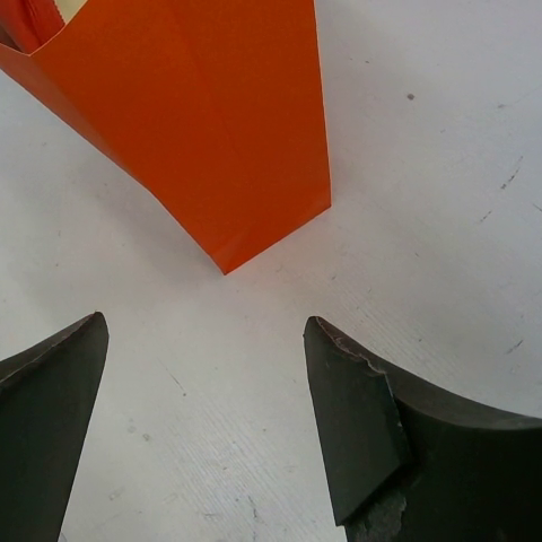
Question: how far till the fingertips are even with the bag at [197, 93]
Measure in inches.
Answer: 4.4 in ahead.

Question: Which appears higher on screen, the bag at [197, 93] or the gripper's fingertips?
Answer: In the photo, the bag at [197, 93] appears higher than the gripper's fingertips.

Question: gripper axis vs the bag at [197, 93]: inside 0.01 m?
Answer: No.

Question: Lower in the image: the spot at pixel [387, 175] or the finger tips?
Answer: The finger tips are lower in the image.

